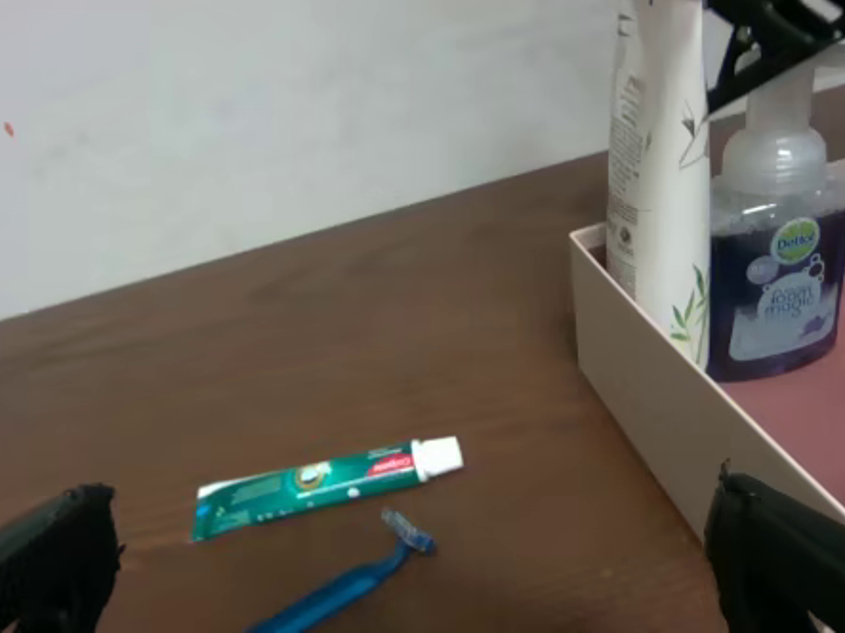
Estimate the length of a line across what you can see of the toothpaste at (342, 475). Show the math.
True size ≈ 14.5 cm
Opposite edges: (194, 514), (460, 446)
Size in pixels = √((460 - 194)² + (514 - 446)²) = 275 px
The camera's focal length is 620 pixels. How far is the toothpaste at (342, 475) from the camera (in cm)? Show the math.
Distance = focal length × true size / size in pixels = 620 × 14.5 / 275 = 32.7 cm
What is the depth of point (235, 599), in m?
0.28
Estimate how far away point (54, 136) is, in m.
0.53
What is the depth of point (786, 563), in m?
0.08
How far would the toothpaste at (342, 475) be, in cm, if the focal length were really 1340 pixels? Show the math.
Distance = focal length × true size / size in pixels = 1340 × 14.5 / 275 = 70.7 cm
